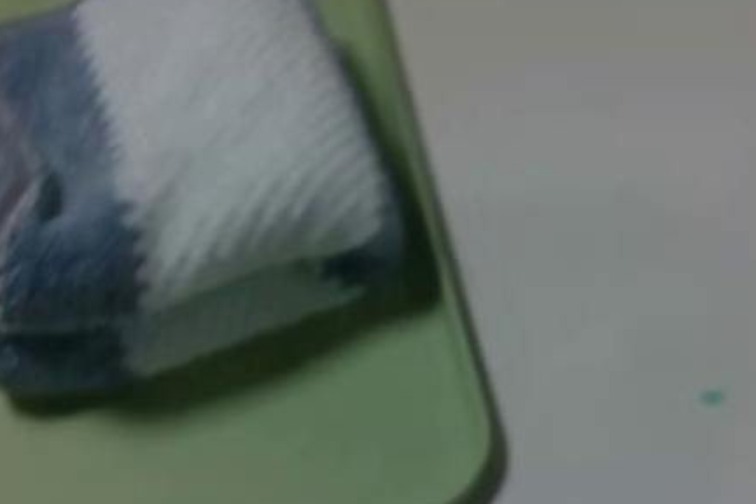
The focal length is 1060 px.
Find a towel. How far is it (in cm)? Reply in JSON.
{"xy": [181, 195], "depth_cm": 36.6}
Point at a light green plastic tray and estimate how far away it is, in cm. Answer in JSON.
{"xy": [333, 440], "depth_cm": 39.5}
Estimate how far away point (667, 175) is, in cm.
46.0
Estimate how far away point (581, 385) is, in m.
0.405
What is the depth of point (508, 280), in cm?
43.2
